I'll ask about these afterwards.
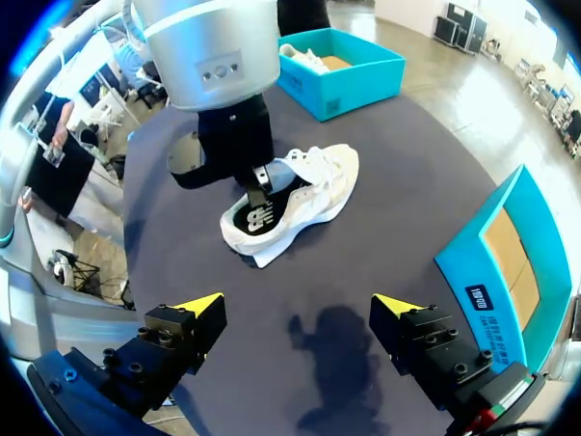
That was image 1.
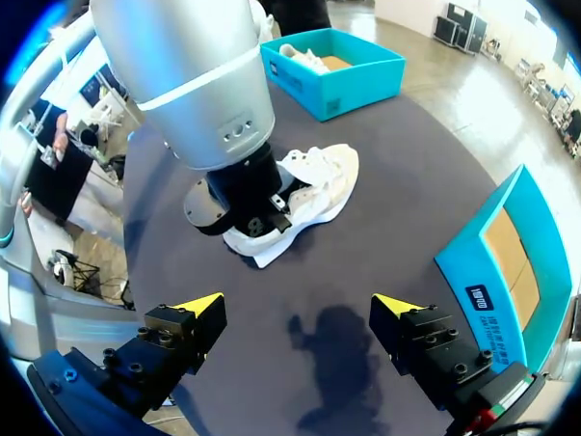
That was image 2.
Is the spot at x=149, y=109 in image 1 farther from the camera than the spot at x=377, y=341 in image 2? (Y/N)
Y
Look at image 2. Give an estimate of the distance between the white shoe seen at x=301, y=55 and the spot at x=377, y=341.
73.9 centimeters
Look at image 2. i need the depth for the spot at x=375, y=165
40.4 centimeters
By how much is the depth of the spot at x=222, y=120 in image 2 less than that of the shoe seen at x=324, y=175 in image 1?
19.2 centimeters
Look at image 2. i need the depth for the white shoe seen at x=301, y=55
46.9 centimeters
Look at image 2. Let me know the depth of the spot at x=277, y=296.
33.5 centimeters
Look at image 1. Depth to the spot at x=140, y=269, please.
40.1 centimeters
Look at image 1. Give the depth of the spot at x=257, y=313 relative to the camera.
32.8 centimeters
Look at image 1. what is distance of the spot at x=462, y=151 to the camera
38.4 centimeters
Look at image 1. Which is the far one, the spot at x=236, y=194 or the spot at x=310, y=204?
the spot at x=236, y=194
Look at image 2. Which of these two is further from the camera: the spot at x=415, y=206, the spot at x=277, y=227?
the spot at x=415, y=206
